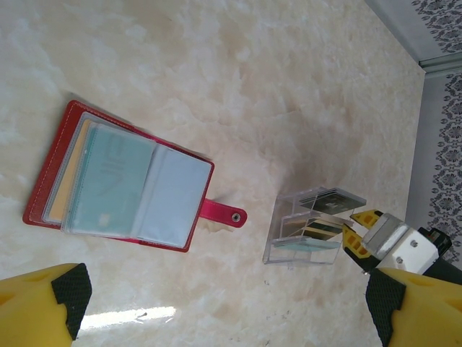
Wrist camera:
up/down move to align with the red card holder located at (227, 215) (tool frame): 4.4 inches down
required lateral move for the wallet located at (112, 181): Left
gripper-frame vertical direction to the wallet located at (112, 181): Down
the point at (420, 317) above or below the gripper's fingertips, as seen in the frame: Below
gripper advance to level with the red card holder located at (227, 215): 8.0 inches
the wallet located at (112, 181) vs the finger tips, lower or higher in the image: Higher
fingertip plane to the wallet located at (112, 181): 6.0 inches
